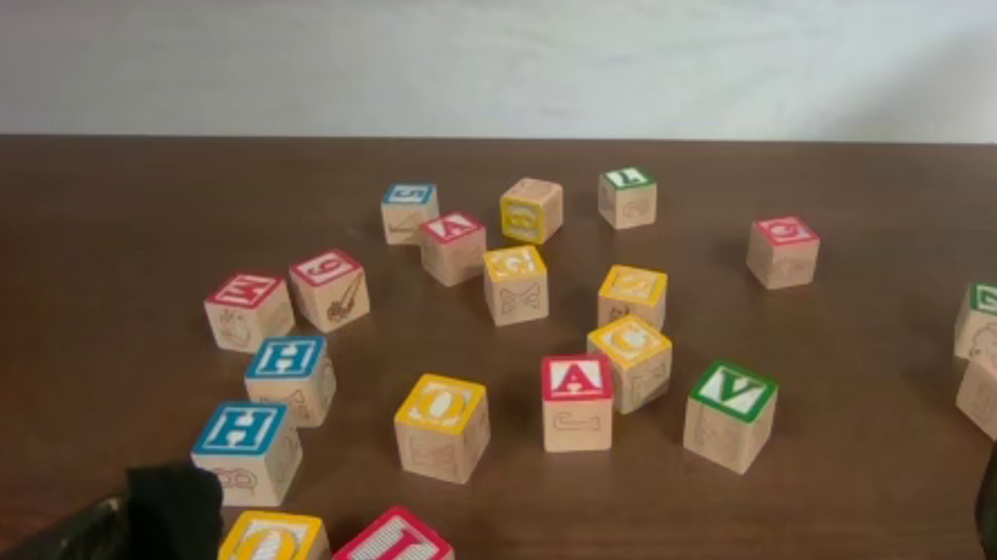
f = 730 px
If the robot pushed the cube at (733, 397) sideways toward the yellow corner block at (269, 540), would it push to the left or right, as seen by the camera?
left
Approaching the yellow corner block at (269, 540) to sweep it over to the cube at (733, 397): come at it from the left or right, in camera terms?
left
